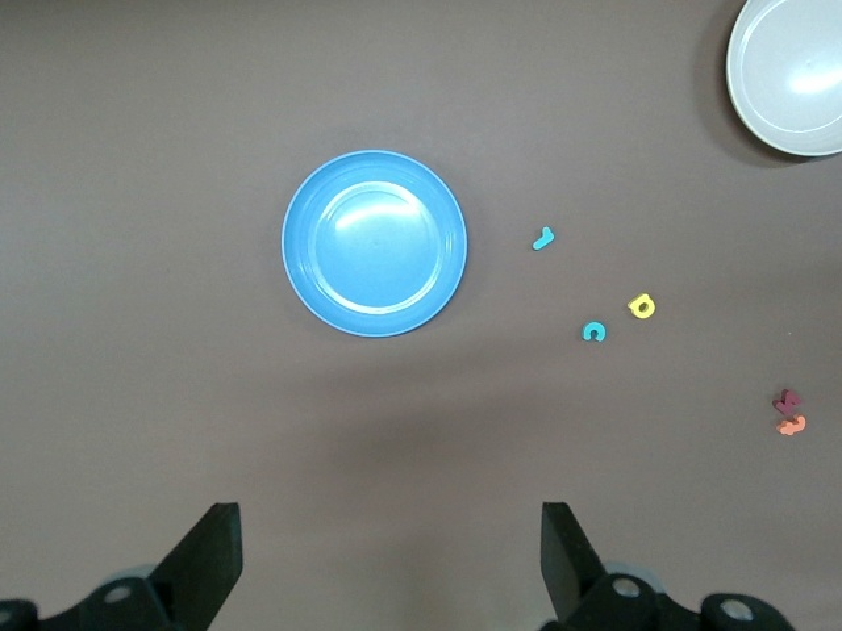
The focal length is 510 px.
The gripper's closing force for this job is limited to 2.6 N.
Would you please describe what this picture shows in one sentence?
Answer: Two dark gripper fingers reach in from the bottom edge over a grey-brown surface with a blue plate, a partly visible white plate and five small colourful pieces on it.
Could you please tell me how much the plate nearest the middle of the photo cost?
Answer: I'm sorry, but the photo can't tell me its price.
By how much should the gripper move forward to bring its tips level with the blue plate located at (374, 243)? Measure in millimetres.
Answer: 408 mm
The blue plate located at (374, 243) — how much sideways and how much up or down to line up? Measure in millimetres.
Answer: Left by 46 mm and up by 112 mm
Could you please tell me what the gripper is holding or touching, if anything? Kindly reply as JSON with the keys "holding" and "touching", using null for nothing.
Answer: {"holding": null, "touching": null}
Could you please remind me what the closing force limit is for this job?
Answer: It is 2.6 N.
